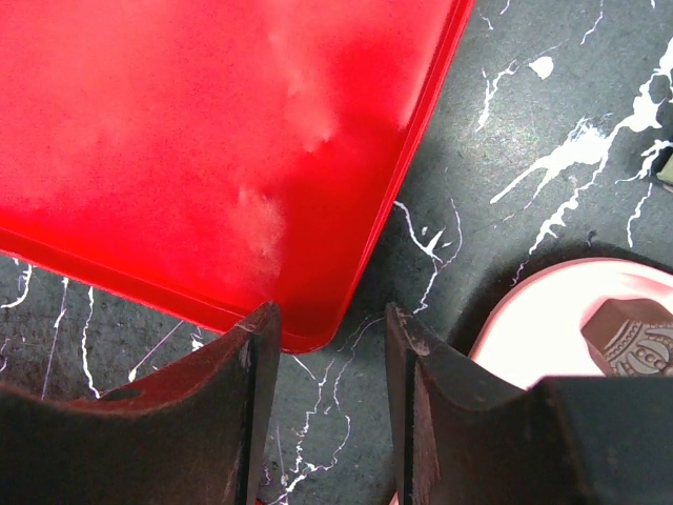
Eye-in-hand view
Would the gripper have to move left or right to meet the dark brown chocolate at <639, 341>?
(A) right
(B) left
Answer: A
